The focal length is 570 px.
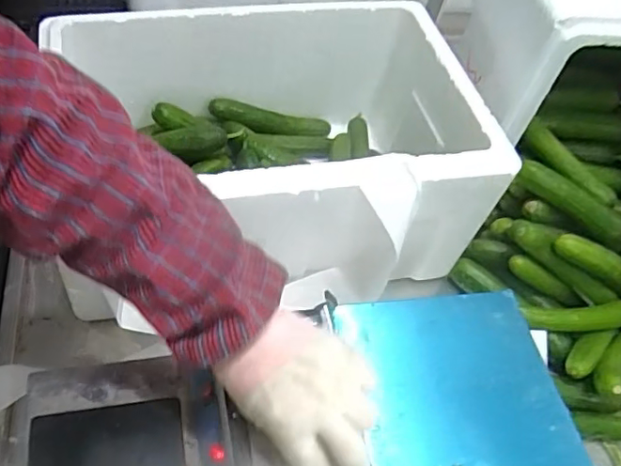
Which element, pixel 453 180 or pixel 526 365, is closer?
pixel 526 365

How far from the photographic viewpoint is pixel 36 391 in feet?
1.533

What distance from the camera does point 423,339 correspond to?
48.6 cm

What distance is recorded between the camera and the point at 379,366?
1.523ft

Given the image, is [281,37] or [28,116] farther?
[281,37]

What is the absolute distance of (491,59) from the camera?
2.345ft

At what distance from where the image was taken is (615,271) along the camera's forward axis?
2.183 feet

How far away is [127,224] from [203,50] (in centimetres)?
45.0

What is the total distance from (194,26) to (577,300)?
55.0 cm

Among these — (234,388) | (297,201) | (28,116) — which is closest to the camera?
(28,116)

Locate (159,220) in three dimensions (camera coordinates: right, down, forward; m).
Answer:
(-0.091, -0.007, 0.328)

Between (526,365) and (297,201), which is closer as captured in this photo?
(526,365)

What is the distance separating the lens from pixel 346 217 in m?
0.588

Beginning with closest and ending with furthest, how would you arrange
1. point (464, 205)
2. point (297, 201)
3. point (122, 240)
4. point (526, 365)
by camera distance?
1. point (122, 240)
2. point (526, 365)
3. point (297, 201)
4. point (464, 205)

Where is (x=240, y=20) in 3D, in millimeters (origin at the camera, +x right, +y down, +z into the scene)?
(-89, -251, 693)

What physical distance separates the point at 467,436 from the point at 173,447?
229mm

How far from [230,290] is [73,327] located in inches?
13.92

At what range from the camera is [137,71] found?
27.98 inches

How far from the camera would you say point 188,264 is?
34.2 cm

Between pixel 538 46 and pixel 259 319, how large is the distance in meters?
0.425

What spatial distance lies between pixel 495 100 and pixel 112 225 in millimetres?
505

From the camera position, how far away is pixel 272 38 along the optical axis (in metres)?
0.727

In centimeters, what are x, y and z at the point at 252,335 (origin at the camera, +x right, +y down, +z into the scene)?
(-3.9, 6.6, 35.5)
